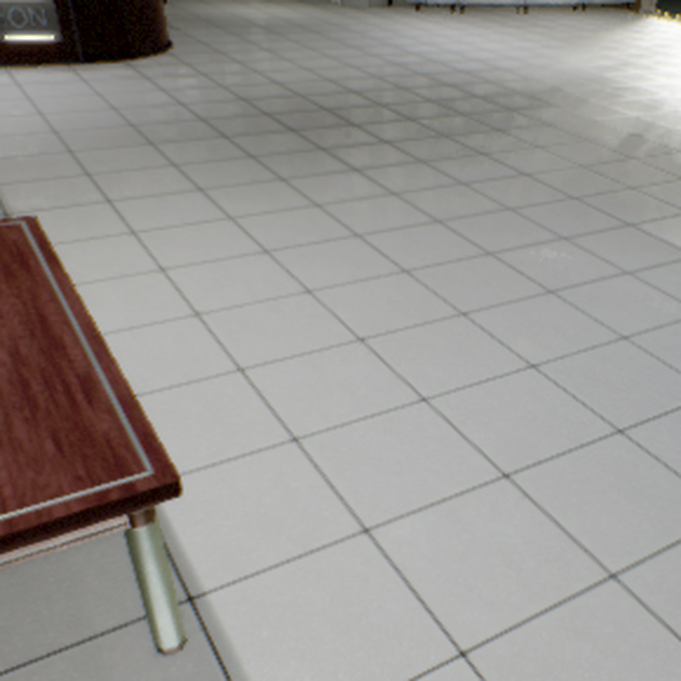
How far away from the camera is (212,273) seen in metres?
3.69

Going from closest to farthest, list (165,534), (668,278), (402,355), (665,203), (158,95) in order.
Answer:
(165,534), (402,355), (668,278), (665,203), (158,95)

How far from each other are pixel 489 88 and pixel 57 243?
4.77 m

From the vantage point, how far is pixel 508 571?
1956 millimetres

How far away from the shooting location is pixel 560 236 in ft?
13.4

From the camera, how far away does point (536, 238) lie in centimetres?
406

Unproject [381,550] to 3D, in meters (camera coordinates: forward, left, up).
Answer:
(2.06, -0.12, -0.59)

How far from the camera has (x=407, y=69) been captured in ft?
26.3

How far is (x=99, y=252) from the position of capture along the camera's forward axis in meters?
3.91

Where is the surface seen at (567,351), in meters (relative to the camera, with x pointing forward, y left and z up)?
(2.99, -0.94, -0.05)

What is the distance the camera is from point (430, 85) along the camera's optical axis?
24.2ft

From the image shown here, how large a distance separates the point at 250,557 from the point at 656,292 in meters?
2.40

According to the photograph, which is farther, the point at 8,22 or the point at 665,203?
the point at 8,22

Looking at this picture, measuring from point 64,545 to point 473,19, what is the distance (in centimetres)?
1128

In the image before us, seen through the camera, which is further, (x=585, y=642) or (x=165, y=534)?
(x=165, y=534)

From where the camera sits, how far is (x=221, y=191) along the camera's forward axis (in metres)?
4.69

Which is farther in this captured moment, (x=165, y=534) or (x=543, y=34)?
(x=543, y=34)

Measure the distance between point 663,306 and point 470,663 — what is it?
222 cm

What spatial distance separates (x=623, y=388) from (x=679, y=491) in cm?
61

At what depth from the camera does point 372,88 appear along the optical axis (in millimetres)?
7200

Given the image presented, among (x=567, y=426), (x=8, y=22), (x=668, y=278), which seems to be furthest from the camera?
(x=8, y=22)

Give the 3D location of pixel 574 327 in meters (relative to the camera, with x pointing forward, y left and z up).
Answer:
(3.17, -1.03, 0.05)

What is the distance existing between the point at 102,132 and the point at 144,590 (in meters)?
4.61
